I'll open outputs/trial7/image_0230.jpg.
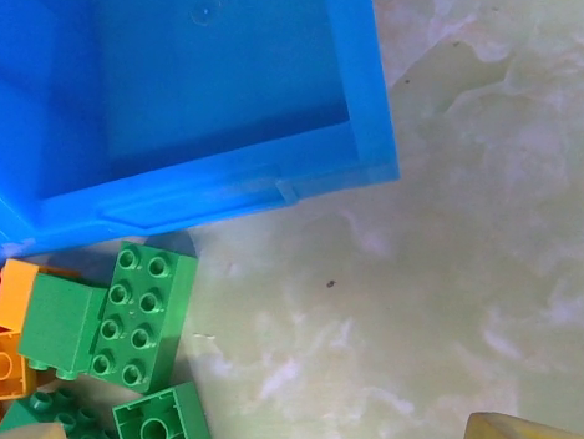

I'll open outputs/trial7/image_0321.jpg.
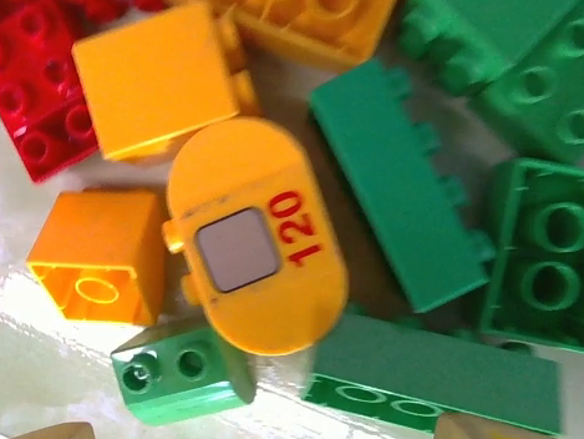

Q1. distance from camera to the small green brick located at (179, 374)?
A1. It's roughly 12.5 centimeters from the lens.

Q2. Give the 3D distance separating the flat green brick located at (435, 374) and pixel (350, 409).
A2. Best guess: 3.3 centimeters.

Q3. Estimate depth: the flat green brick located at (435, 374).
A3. 12.4 centimeters or so.

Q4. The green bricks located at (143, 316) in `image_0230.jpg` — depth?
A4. Looks like 20.8 centimeters.

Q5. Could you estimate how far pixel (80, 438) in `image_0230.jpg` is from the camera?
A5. Looks like 20.2 centimeters.

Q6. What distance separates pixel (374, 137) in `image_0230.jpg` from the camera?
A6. Depth: 15.7 centimeters.

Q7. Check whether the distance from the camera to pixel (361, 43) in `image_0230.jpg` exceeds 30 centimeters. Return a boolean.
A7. False

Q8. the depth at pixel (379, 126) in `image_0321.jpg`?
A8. I'd say 12.6 centimeters.

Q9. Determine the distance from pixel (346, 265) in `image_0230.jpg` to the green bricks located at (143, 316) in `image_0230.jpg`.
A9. ~9.2 centimeters

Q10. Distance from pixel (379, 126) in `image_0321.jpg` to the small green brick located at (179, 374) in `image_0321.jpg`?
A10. Straight line: 8.3 centimeters.

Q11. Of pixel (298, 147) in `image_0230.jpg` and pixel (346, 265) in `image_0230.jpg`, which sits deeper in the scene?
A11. Pixel (346, 265) in `image_0230.jpg` is farther.

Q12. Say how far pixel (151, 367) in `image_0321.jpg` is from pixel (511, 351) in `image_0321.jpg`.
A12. Best guess: 9.6 centimeters.

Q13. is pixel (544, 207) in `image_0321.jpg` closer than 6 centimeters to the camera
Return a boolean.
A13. False

